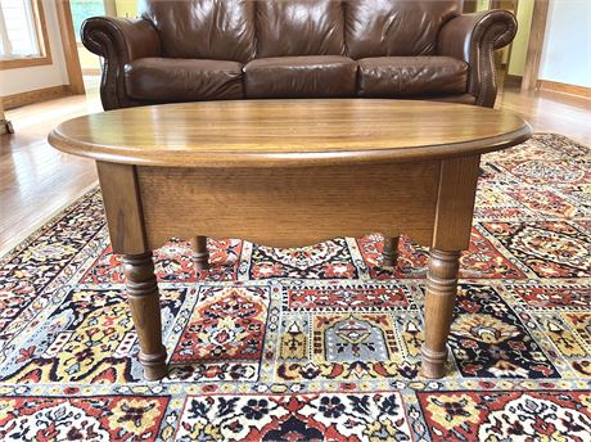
**Distance, the coffee table seen at 292,184 to the sofa seat cushion seen at 183,80, in meters? Answer in a sentence.**
Between the coffee table seen at 292,184 and the sofa seat cushion seen at 183,80, the distance is 1.91 m.

**Distance, the oval wooden tabletop seen at 288,134 to the rolled sofa arm seen at 478,48, in meters? Answer in a sentence.**
Between the oval wooden tabletop seen at 288,134 and the rolled sofa arm seen at 478,48, the distance is 2.00 m.

**Distance, the dark wood leg seen at 145,312 to the table apron seen at 289,203, in meters? Answer in a sentence.**
Between the dark wood leg seen at 145,312 and the table apron seen at 289,203, the distance is 0.43 m.

**Distance, the surface at 382,193 to the surface at 168,278, in meters? Answer in a sentence.**
Between the surface at 382,193 and the surface at 168,278, the distance is 0.93 m.

**Distance, the surface at 470,373 to the surface at 278,91, in meters? Answer in a sentence.**
Between the surface at 470,373 and the surface at 278,91, the distance is 1.98 m.

